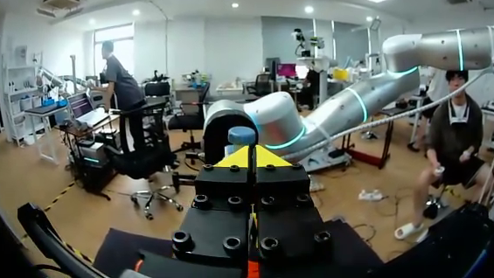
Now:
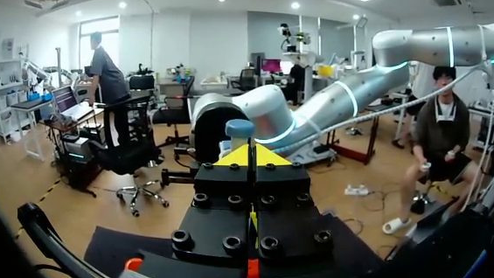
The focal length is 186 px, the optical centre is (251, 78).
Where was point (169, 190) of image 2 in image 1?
[183, 194]
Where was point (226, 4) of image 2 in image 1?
[239, 10]
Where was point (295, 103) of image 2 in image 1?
[310, 107]
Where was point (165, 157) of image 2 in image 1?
[180, 162]
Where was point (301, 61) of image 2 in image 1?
[315, 66]
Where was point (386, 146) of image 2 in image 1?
[402, 149]
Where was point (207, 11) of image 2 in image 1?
[221, 17]
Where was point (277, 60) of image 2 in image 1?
[292, 65]
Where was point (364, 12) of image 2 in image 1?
[377, 14]
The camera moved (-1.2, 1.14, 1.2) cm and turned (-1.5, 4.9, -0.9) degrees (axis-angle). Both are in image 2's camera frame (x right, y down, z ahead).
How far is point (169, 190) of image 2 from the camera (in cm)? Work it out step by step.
In image 1: (183, 194)
Lens distortion: too large to triangulate
Depth ≈ 140.0 cm
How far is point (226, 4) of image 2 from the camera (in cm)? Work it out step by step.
In image 1: (239, 10)
Lens distortion: small
With the camera's turn undone = (239, 10) rotated by (1.5, -4.9, 0.9) degrees = (224, 3)
Disparity in x = 224 - 226 = -2 px, too small to triangulate
Depth ≈ 433.7 cm
